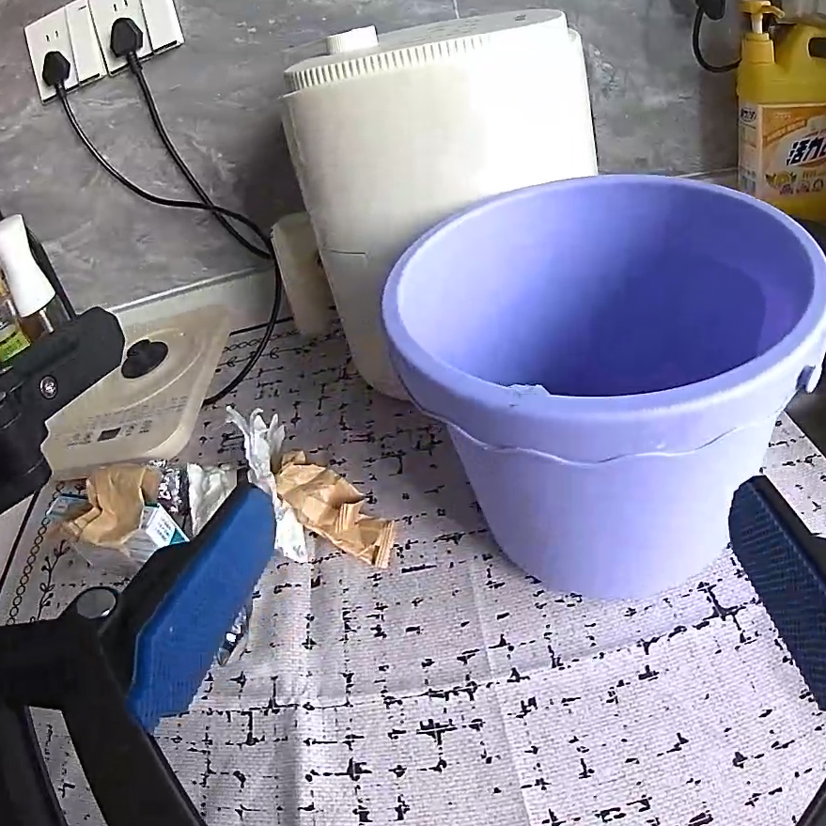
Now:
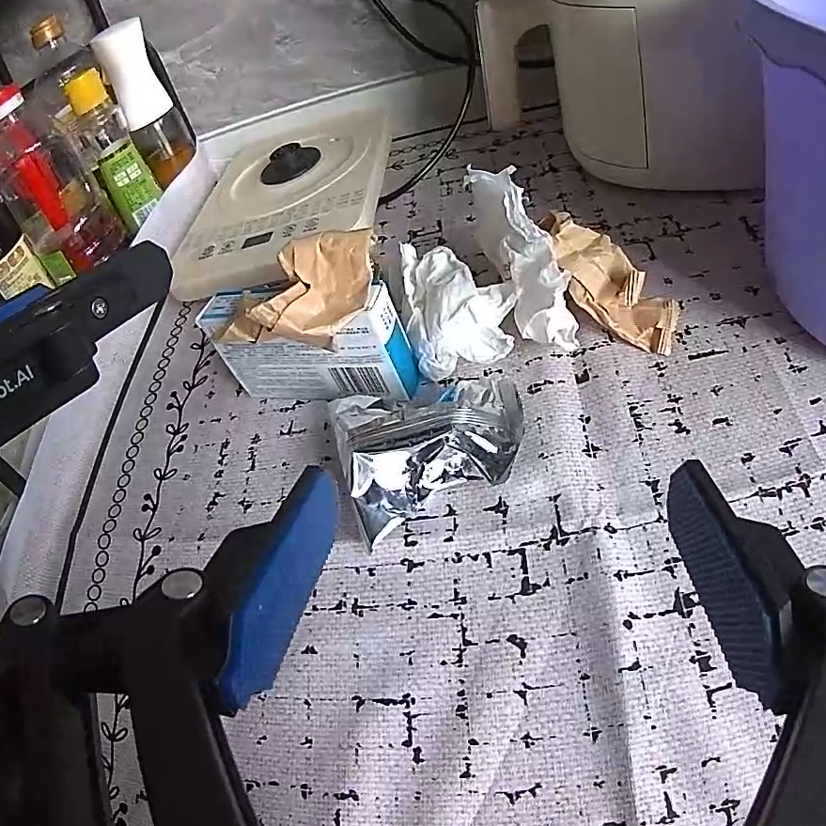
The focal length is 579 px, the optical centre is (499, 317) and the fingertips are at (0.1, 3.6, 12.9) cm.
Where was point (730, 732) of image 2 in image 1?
out of view
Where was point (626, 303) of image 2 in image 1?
[342, 526]
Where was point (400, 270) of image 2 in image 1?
[185, 487]
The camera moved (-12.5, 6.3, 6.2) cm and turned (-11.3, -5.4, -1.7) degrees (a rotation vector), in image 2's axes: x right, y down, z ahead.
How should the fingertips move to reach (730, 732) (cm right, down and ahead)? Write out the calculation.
Same point in image 1: out of view, so can't triangulate
Depth by eye ≈ 15.2 cm
Right of the camera ≈ 8.1 cm
Down from the camera ≈ 14.6 cm
From the fingertips = (right, down, depth) − fingertips = (8.1, 14.6, 15.2) − (0.1, 3.6, 12.9) = (8.0, 11.0, 2.3) cm
Between the fingers? no
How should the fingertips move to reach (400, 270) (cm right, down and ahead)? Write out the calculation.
Same point in image 1: (185, 487)
Lens distortion: too large to triangulate
Depth by eye ≈ 31.4 cm
Right of the camera = (x − centre x) × depth ÷ focal length = (400 − 499) × 31.4 ÷ 579 = -5.4 cm
Down from the camera = (y − centre y) × depth ÷ focal length = (270 − 317) × 31.4 ÷ 579 = -2.5 cm
From the fingertips = (right, down, depth) − fingertips = (-5.4, -2.5, 31.4) − (0.1, 3.6, 12.9) = (-5.5, -6.1, 18.5) cm
Between the fingers? no
